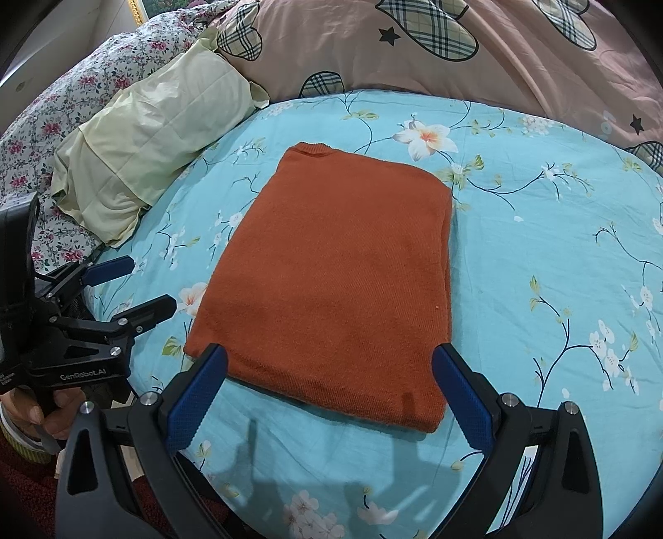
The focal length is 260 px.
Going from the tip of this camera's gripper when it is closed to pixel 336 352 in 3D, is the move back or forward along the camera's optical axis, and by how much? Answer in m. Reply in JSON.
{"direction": "forward", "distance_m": 0.051}

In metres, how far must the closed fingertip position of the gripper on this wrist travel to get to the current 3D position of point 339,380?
0.055

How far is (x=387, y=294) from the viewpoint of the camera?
0.195m

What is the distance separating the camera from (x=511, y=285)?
0.195m

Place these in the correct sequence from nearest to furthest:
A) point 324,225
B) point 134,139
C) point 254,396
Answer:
point 254,396 → point 324,225 → point 134,139

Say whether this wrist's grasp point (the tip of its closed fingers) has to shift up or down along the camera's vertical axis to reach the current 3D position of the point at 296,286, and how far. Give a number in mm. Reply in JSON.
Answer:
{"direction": "up", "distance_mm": 26}

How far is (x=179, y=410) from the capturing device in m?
0.065

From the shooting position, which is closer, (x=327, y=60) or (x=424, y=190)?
(x=424, y=190)

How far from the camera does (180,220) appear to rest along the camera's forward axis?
0.402m

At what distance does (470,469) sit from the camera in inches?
4.55

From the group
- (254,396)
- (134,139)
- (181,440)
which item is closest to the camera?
(181,440)

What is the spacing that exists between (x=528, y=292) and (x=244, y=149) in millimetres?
565

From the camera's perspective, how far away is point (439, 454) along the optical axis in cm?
13.2

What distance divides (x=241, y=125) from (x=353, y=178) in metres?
0.483

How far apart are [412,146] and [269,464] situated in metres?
0.444

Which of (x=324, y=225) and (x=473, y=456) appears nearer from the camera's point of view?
(x=473, y=456)

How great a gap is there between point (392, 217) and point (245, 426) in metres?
0.240

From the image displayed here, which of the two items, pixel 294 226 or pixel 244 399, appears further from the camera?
pixel 294 226

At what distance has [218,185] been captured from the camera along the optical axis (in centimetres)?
44.4

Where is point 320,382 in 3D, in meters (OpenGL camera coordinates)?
(-0.006, -0.078, -0.171)

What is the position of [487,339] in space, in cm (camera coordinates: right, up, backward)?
(12.9, -5.3, -17.3)

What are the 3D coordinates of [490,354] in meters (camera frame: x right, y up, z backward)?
(0.127, -0.063, -0.164)

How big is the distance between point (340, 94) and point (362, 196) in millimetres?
390

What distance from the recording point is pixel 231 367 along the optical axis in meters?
0.203

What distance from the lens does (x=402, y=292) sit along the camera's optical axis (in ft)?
0.633

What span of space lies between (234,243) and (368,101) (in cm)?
41.5

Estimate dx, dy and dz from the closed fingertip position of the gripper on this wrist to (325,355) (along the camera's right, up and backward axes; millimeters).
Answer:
(-4, -24, -52)
